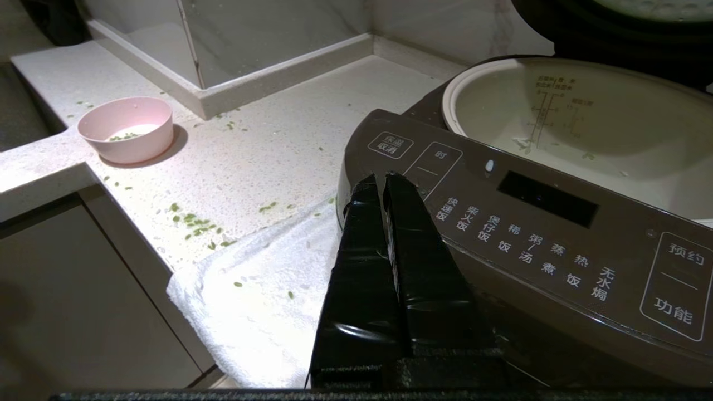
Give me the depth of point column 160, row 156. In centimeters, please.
~51.4 centimeters
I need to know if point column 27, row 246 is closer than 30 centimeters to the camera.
No
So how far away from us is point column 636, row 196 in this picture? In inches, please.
~14.4 inches
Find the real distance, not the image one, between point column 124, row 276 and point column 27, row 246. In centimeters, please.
~17.0 centimeters
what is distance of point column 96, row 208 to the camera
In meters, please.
~0.554 meters
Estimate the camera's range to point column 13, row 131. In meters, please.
~0.805 meters
